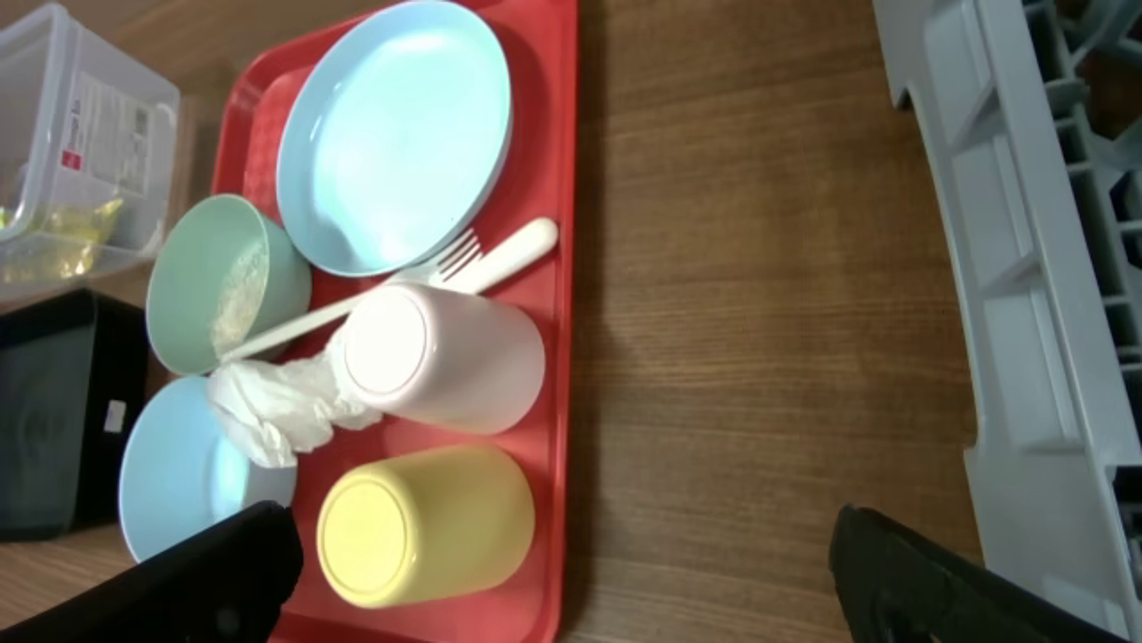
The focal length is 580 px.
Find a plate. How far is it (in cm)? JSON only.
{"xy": [398, 125], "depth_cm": 38.5}
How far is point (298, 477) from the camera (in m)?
0.365
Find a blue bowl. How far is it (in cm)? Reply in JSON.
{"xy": [191, 481], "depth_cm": 39.1}
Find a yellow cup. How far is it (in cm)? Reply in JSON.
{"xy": [425, 524], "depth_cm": 23.0}
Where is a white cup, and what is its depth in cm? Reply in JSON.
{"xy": [438, 363], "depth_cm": 24.1}
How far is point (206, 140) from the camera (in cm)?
48.2
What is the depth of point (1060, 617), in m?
0.060
